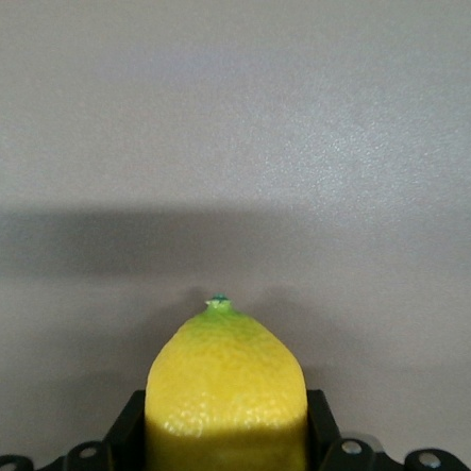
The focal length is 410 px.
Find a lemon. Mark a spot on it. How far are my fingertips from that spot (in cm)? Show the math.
Where the fingertips would meet: pixel (229, 406), depth ≈ 16.4 cm
Lemon: pixel (226, 387), depth ≈ 12.1 cm
Forward = object depth - fingertip depth = 12.1 - 16.4 = -4.3 cm
Right of the fingertips ≈ 0.2 cm
Down from the fingertips ≈ -2.1 cm
Straight-line distance = sqrt(forward^2 + right^2 + down^2) = sqrt((-4.3)^2 + 0.2^2 + (-2.1)^2) = 4.8 cm
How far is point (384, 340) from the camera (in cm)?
17.7
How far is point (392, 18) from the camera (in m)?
0.160
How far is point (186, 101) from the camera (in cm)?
16.3
